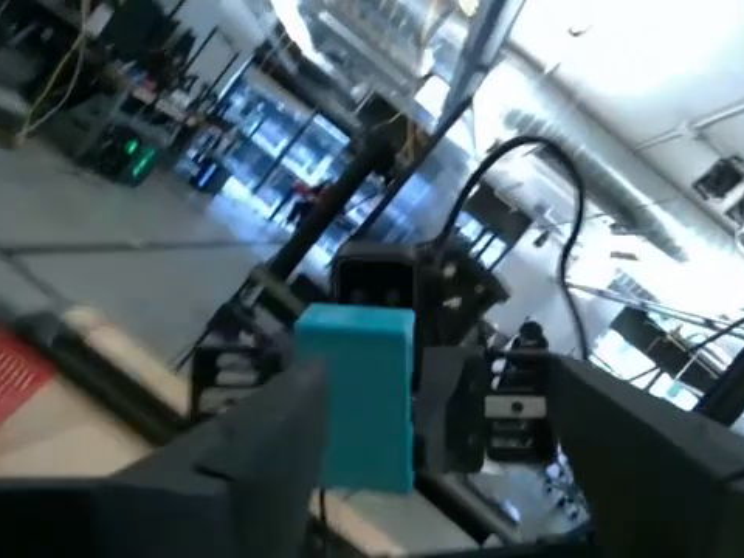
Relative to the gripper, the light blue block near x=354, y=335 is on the left.
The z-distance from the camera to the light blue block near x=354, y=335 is 14 cm.
